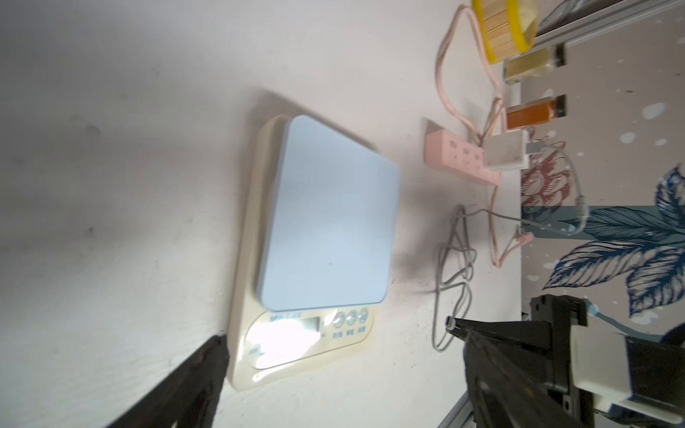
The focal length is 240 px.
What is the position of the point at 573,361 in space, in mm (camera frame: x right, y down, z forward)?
(148, 91, 153)

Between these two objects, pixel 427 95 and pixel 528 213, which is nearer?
pixel 427 95

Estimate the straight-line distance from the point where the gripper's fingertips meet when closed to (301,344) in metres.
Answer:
0.102

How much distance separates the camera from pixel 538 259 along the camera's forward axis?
705 millimetres

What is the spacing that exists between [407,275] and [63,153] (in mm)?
308

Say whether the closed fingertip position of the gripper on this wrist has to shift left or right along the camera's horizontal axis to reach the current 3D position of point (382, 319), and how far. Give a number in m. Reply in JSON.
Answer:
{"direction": "right", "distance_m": 0.047}

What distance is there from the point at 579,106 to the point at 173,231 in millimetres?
916

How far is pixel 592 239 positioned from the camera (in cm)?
62.1

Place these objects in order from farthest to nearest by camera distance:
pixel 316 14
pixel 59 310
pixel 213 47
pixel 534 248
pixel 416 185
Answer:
pixel 534 248, pixel 416 185, pixel 316 14, pixel 213 47, pixel 59 310

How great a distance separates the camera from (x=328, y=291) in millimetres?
181

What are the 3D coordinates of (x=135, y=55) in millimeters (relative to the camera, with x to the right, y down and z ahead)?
(-114, -80, 133)

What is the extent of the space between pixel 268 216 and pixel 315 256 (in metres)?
0.042

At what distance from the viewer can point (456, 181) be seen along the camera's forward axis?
402 mm

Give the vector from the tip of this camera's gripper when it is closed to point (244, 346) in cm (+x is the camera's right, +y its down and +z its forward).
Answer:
(-6.1, 3.1, 5.7)

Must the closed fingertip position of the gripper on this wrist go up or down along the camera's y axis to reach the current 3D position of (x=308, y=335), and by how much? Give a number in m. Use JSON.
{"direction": "down", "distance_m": 0.041}

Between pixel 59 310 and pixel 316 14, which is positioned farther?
pixel 316 14

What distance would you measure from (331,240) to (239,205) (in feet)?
0.230

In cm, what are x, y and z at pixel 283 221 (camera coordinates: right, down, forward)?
(-3.7, 0.7, 15.5)

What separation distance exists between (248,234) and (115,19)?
12.9 centimetres

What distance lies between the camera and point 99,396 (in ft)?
0.405

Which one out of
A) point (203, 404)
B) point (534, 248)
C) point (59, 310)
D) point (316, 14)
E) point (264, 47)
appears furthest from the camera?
point (534, 248)

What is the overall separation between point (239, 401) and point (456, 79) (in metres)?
0.481

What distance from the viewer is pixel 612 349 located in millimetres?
139

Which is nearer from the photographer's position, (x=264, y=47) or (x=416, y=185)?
(x=264, y=47)

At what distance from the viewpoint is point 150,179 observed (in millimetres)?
137

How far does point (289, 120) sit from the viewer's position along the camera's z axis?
162mm

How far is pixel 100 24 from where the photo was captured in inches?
4.86
